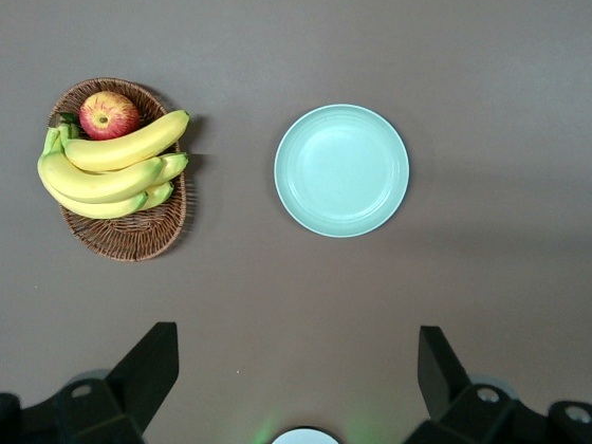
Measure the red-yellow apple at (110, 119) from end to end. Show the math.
Actual size ≈ 6.4 cm
Edge pixels: (101, 92), (116, 137)
Apparent size = √((116 - 101)² + (137 - 92)²) = 47 px
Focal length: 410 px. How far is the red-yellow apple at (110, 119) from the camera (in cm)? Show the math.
Distance from the camera = focal length × actual size / apparent size = 410 × 6.4 / 47 = 55.8 cm
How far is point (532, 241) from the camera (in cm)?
63.8
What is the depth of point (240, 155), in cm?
63.4
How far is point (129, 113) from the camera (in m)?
0.575
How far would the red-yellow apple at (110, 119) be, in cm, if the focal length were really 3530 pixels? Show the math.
Distance from the camera = focal length × actual size / apparent size = 3530 × 6.4 / 47 = 480.7 cm
